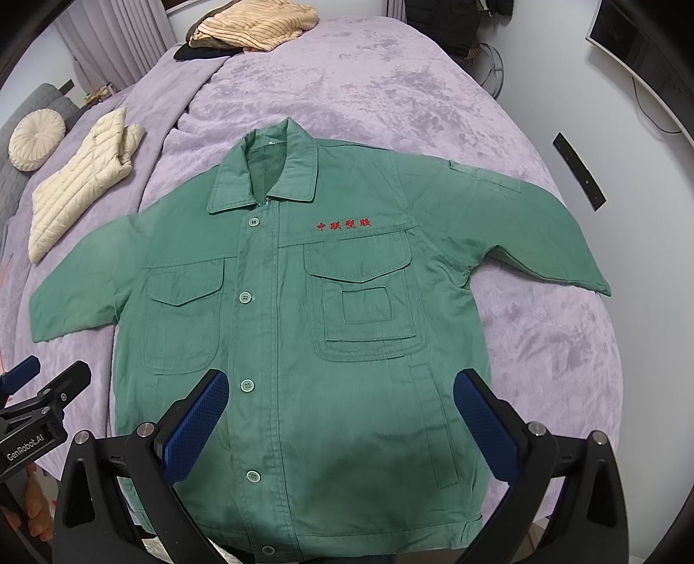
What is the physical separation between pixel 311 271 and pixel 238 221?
0.147 m

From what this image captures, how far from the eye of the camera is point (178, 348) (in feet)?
0.956

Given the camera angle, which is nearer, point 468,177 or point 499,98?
point 468,177

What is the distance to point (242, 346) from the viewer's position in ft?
0.945

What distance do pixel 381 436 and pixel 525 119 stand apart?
1722 mm

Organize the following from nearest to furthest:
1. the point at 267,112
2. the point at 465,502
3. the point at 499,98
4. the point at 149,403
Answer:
the point at 465,502, the point at 149,403, the point at 267,112, the point at 499,98

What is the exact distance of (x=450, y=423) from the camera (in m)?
0.245

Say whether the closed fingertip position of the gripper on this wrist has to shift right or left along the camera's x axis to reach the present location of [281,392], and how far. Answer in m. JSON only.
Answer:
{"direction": "left", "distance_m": 0.064}

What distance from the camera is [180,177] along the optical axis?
403 millimetres

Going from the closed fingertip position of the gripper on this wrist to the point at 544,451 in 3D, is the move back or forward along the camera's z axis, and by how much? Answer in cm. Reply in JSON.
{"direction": "back", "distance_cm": 7.6}

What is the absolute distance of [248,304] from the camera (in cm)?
31.1

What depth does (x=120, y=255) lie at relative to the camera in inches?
13.69

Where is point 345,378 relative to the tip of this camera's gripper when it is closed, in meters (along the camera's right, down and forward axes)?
(0.003, 0.050, 0.138)

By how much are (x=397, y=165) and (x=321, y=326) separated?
26.3 cm

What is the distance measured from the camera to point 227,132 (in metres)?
0.420

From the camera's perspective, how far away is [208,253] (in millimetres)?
346

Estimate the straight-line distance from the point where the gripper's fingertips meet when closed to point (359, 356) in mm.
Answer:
154

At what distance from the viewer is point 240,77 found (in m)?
0.544

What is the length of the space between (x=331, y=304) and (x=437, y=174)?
0.811 ft

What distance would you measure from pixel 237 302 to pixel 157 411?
0.619ft

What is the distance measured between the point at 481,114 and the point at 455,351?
1.615 ft

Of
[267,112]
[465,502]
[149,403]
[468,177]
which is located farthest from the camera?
[267,112]

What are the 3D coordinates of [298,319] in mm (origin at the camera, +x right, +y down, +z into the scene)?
(-49, 28, 300)

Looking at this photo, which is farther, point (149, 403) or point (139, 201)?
point (139, 201)

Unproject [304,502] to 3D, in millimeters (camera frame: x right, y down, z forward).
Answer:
(-39, 219, 216)

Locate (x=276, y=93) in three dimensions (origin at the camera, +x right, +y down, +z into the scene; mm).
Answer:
(-151, -471, 476)

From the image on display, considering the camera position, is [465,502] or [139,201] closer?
[465,502]
